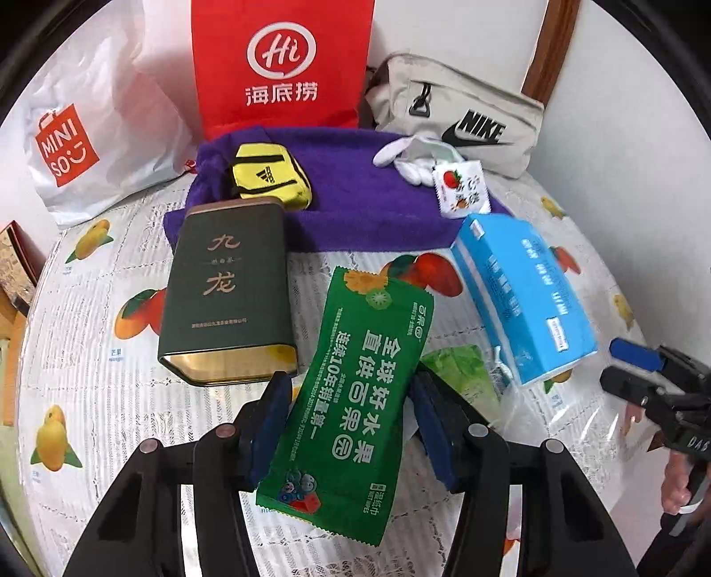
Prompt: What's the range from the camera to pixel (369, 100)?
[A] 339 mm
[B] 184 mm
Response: A

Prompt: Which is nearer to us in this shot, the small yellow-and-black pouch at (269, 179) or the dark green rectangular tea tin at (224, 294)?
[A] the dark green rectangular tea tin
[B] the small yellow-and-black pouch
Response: A

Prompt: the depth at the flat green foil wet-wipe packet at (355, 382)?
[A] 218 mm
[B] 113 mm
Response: B

